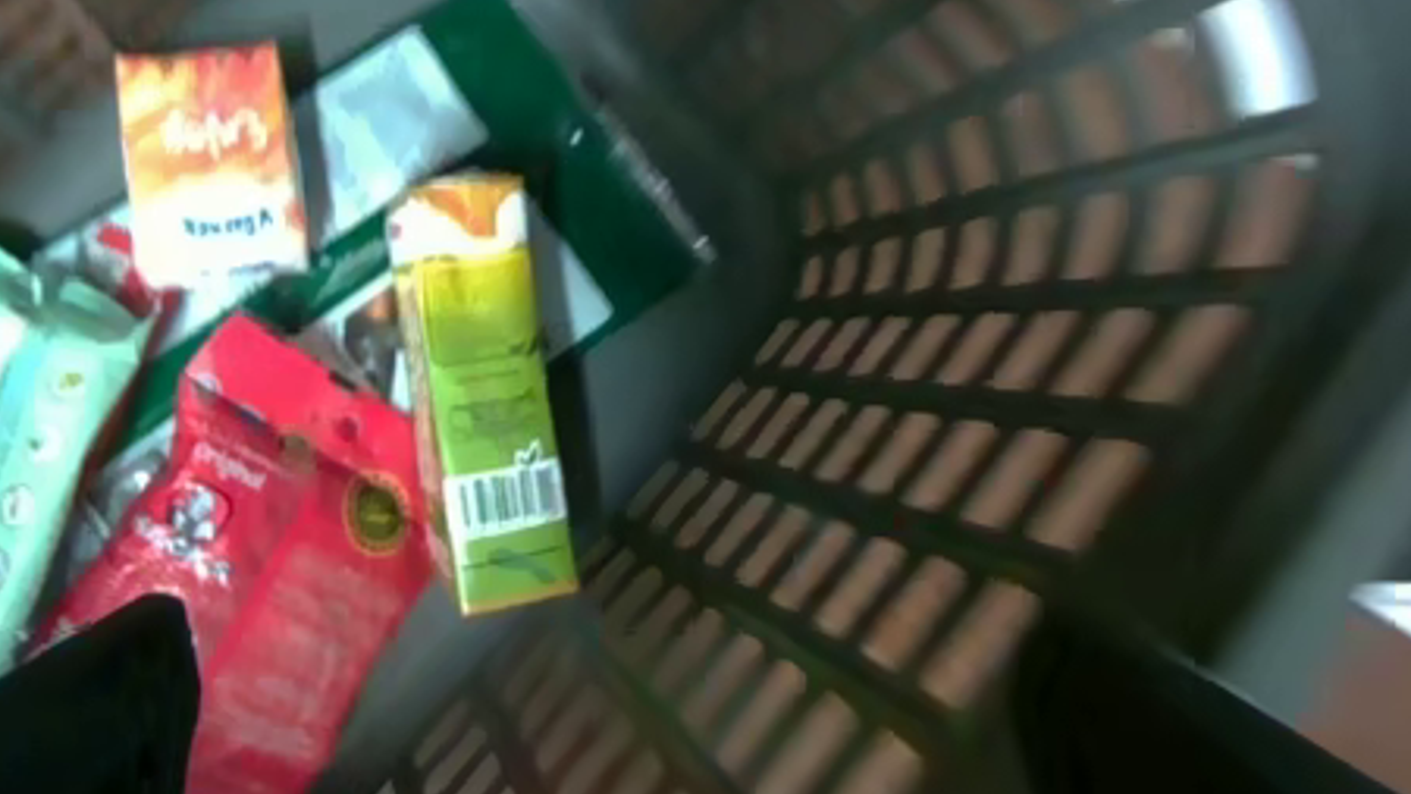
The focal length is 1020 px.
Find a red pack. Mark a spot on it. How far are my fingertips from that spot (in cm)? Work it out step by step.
Where the fingertips would meet: pixel (589, 654), depth ≈ 9.5 cm
Red pack: pixel (274, 531), depth ≈ 31.9 cm
Forward = object depth − fingertip depth = 31.9 − 9.5 = 22.4 cm
Right of the fingertips ≈ -10.1 cm
Down from the fingertips ≈ 4.1 cm
Straight-line distance = √(forward² + right² + down²) = √(22.4² + (-10.1)² + 4.1²) = 24.9 cm
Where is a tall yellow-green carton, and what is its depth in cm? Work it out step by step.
Pixel: (456, 227)
Edges: (452, 176), (507, 606)
Span in the image = √((507 − 452)² + (606 − 176)²) = 434 px
Real span ≈ 13.3 cm
Distance from the camera = focal length × real span / span in the image = 1020 × 13.3 / 434 = 31.3 cm
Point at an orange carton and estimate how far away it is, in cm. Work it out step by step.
Pixel: (205, 123)
Edges: (199, 52), (224, 270)
Span in the image = √((224 − 199)² + (270 − 52)²) = 219 px
Real span ≈ 7.3 cm
Distance from the camera = focal length × real span / span in the image = 1020 × 7.3 / 219 = 34.0 cm
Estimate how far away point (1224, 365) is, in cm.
19.5
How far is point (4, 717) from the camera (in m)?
0.07
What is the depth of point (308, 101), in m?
0.36
